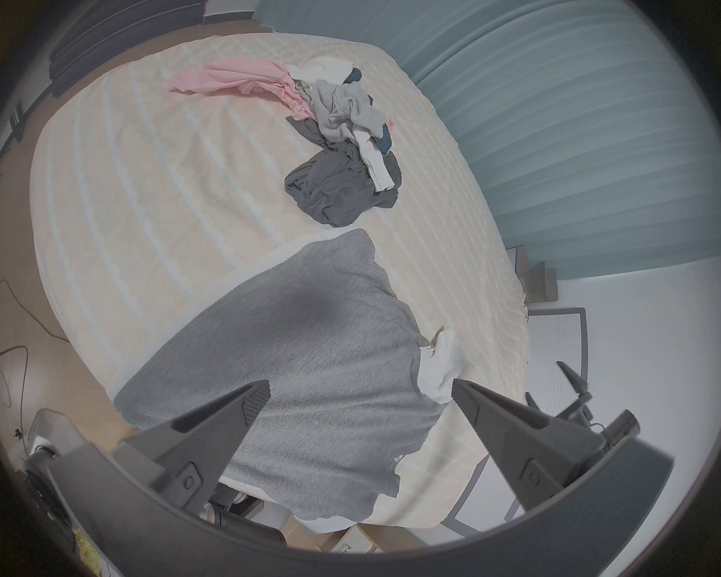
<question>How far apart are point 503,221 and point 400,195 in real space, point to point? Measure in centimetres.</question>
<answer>116.6 cm</answer>
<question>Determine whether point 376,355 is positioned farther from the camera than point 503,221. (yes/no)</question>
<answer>No</answer>
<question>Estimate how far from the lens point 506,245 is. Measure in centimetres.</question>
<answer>130.8 cm</answer>
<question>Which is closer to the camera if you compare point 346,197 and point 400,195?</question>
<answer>Point 346,197</answer>
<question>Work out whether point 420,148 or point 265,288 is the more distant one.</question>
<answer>Point 420,148</answer>
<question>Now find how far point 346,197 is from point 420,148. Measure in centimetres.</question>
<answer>49.2 cm</answer>
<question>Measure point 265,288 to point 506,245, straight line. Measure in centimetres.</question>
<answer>170.6 cm</answer>
